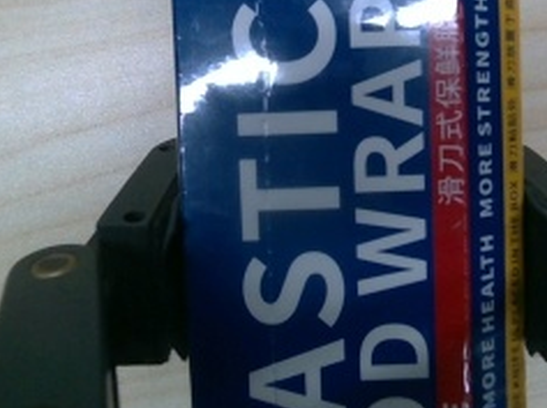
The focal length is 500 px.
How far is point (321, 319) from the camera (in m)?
0.07
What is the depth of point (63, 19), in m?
0.12
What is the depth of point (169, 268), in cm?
7.3
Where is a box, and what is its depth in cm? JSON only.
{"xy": [347, 14], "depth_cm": 7.1}
